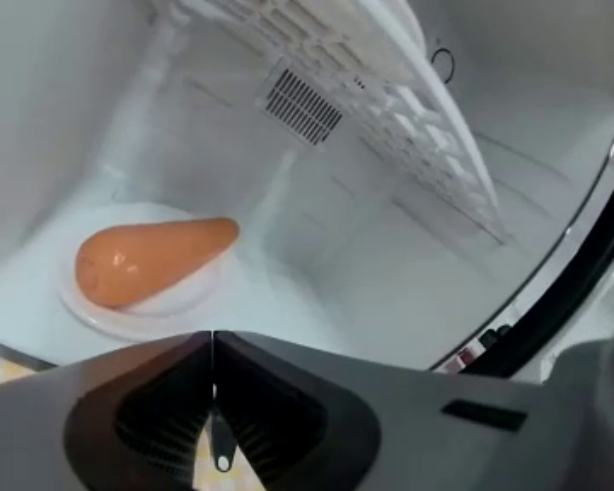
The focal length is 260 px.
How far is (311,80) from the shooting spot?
225 millimetres

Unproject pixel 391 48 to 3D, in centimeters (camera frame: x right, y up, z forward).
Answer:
(4.0, 7.6, 9.0)

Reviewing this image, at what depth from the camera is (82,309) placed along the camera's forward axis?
0.355ft

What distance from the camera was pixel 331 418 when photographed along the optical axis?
56 mm

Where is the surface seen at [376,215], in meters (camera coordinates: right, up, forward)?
(0.090, 0.037, 0.348)

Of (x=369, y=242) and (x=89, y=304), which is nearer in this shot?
(x=89, y=304)

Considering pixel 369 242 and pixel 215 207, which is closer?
pixel 215 207

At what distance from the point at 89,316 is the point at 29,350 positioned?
3.8 centimetres

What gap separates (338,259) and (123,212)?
0.907ft

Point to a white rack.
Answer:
(321,24)

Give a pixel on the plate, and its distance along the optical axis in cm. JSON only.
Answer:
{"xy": [99, 314], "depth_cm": 11.6}

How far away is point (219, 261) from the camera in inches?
9.33

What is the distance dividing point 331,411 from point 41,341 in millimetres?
136

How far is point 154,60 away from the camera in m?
0.157

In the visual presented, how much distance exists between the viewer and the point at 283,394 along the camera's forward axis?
7.1cm

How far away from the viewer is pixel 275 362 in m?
0.080

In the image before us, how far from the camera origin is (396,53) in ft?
0.302

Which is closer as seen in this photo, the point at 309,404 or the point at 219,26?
the point at 309,404
